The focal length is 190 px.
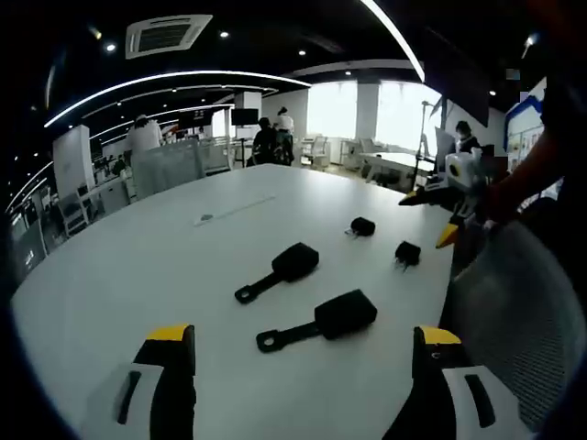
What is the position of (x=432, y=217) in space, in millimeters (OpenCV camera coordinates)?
(436, -51, 547)

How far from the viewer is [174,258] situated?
35.9 centimetres

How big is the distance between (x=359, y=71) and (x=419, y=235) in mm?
4653

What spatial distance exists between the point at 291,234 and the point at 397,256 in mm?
243

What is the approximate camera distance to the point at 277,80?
4096 millimetres

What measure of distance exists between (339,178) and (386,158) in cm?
127.3

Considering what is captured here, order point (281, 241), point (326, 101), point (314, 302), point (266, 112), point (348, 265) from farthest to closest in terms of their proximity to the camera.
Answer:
point (266, 112)
point (326, 101)
point (281, 241)
point (348, 265)
point (314, 302)

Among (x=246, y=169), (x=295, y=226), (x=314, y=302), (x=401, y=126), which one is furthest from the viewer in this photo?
(x=401, y=126)

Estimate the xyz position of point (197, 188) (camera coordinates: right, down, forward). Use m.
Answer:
(-0.494, -0.210, 0.802)

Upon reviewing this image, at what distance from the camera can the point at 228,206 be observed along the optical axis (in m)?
0.596

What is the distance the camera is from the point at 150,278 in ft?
0.981

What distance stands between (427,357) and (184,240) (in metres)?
0.504

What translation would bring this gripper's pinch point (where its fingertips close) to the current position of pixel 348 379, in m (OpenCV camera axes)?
(0.049, 0.112, 0.058)

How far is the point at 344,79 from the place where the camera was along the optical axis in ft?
11.283

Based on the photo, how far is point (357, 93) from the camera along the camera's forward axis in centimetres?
343.4

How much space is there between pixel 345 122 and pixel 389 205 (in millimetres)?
4163

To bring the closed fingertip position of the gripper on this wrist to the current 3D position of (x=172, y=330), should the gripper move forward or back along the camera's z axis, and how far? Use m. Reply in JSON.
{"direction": "back", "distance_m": 0.039}

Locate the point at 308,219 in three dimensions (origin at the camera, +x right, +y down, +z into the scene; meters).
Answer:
(0.016, -0.036, 0.517)

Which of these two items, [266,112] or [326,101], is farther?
[266,112]

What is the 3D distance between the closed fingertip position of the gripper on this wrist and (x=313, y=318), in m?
0.153

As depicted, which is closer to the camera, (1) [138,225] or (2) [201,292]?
(2) [201,292]

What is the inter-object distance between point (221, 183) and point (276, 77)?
15.430ft

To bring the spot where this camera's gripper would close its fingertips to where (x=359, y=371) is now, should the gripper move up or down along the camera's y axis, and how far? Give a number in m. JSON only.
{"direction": "down", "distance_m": 0.108}

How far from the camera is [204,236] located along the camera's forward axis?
436 millimetres

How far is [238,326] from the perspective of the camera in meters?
0.238

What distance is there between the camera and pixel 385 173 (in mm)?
2248

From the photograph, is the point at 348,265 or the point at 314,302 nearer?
the point at 314,302
